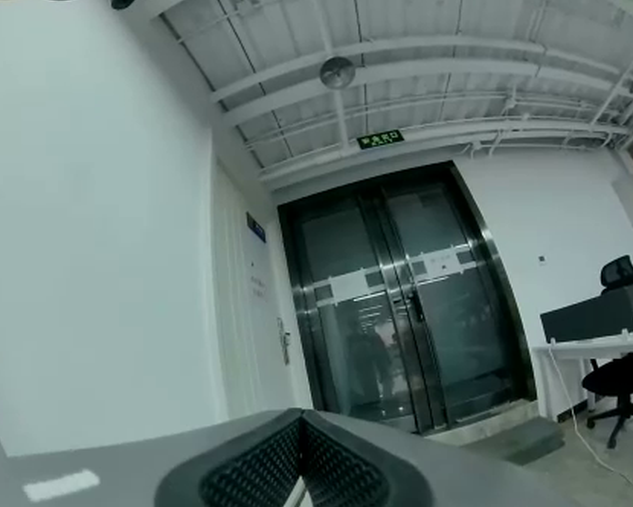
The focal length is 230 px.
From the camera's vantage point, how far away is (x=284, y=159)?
84.82 inches

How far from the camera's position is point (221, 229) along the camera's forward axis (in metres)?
1.150

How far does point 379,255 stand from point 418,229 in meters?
0.470

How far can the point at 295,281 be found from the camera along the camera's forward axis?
2.072 m

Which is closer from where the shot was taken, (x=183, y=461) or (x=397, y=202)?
(x=183, y=461)

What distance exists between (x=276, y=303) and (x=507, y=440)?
2.130 meters

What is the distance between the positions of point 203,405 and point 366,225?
6.610 feet

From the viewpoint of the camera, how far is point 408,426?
1.492 metres

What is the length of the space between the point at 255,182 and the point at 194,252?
1.243 metres

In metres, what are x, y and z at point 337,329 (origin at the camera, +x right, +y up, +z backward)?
(0.191, -0.659, -1.933)

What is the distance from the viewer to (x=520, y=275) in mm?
1642

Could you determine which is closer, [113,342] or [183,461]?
[183,461]

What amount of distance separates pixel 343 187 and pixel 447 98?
1.246m

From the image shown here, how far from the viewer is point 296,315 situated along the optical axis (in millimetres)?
1943

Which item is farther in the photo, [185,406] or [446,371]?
[446,371]

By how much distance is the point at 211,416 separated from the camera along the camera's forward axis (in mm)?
583

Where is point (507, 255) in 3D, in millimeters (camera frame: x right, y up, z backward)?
(1694, 41, -1733)

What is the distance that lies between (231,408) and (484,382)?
1.999m

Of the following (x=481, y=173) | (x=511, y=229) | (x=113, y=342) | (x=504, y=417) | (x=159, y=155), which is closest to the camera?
(x=113, y=342)

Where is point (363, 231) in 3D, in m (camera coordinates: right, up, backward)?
(0.457, 0.220, -2.231)

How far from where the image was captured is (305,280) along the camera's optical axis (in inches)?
85.14

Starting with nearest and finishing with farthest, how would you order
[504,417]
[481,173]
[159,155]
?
[159,155] → [504,417] → [481,173]

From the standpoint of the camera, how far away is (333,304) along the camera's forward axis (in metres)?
2.026
